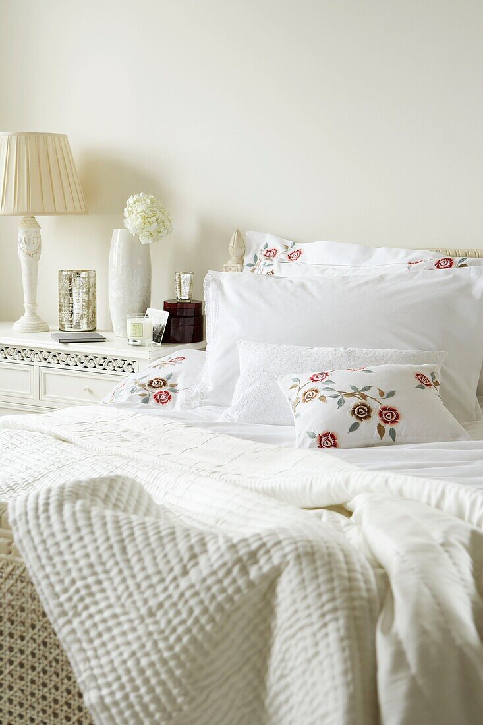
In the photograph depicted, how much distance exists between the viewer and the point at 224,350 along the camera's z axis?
85.7 inches

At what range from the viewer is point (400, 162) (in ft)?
8.86

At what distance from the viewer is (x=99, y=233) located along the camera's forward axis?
329 cm

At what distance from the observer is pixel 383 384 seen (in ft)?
5.79

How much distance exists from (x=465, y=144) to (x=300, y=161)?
0.62 metres

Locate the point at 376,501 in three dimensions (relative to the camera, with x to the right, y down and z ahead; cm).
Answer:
(19, 20, 105)

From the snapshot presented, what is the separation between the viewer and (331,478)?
3.80ft

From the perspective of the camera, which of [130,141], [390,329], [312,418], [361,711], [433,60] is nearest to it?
[361,711]

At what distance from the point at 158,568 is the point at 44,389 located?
2.23 metres

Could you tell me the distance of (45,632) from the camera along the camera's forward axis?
88 centimetres

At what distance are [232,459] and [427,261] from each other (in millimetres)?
1131

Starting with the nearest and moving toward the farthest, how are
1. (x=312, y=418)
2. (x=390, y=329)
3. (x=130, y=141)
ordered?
(x=312, y=418) → (x=390, y=329) → (x=130, y=141)

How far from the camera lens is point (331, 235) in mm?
2855

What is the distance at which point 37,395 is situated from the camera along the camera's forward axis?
2.96 m

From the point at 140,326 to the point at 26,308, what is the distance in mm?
646

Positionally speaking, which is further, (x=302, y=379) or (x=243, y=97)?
(x=243, y=97)

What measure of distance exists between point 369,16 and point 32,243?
62.7 inches

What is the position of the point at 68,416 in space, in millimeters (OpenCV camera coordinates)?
(-433, 136, 1859)

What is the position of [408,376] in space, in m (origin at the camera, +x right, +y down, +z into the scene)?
(0.41, 0.03, 1.81)

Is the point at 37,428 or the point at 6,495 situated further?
the point at 37,428

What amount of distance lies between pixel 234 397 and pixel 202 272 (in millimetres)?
1218

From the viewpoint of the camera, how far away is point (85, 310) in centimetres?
309

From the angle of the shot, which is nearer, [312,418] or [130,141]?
[312,418]
